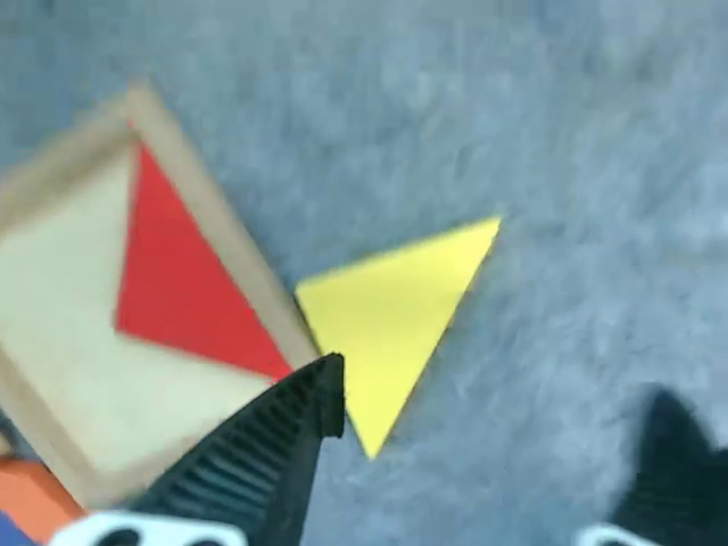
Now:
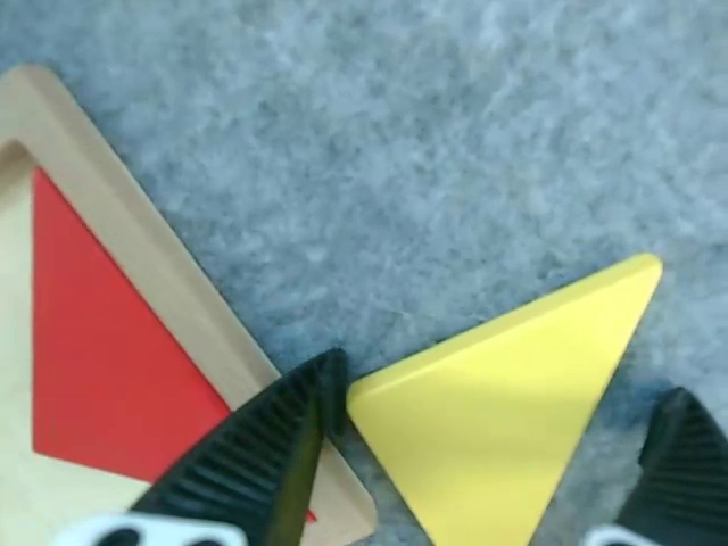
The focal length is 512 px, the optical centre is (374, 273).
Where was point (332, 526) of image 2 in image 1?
hidden
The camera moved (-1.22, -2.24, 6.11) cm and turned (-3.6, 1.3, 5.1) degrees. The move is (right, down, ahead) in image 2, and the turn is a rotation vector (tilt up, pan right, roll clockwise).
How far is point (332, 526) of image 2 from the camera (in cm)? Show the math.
Same point in image 1: hidden, so can't triangulate
Estimated depth ~ 12.0 cm
